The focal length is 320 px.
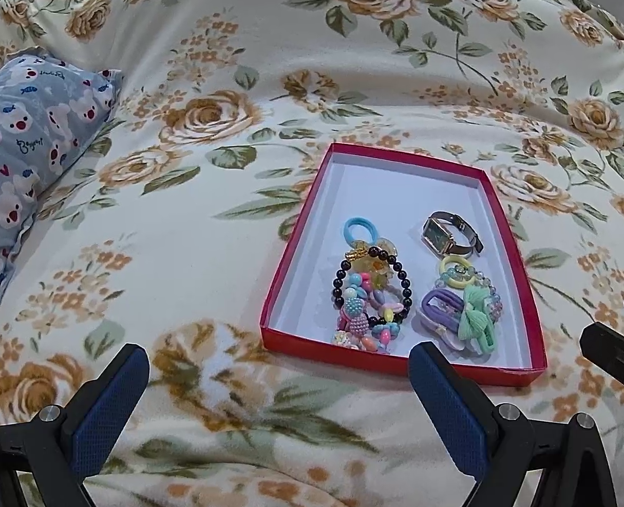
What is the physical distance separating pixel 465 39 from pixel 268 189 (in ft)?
1.68

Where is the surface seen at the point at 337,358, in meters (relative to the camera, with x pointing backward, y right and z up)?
(-0.201, 0.018, -0.069)

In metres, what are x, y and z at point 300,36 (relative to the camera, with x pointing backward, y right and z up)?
(-0.472, -0.011, 0.390)

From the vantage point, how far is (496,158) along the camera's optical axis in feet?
1.39

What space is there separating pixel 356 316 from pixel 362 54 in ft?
1.62

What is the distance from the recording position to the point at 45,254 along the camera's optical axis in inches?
12.71

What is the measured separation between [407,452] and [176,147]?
53.1 cm

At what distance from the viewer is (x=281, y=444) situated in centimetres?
17.4

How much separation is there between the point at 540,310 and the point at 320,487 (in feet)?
0.79

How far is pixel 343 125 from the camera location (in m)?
0.50

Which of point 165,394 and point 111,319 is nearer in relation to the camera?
point 165,394

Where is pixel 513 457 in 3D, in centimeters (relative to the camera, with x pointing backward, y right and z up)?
(-5.0, 4.8, -4.6)

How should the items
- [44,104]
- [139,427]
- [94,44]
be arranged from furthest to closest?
[94,44] > [44,104] > [139,427]

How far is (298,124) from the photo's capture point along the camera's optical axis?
502mm

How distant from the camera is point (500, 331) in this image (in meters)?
0.23

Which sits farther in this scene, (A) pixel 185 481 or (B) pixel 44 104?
(B) pixel 44 104

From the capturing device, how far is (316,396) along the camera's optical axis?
197 millimetres

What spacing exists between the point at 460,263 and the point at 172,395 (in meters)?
0.28

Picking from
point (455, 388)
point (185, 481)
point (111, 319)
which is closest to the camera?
point (455, 388)

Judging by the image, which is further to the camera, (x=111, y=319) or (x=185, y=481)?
(x=111, y=319)

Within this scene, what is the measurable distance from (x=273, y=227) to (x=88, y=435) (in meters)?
0.27

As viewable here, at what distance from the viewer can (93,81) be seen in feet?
1.53

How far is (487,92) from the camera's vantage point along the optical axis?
0.50 m
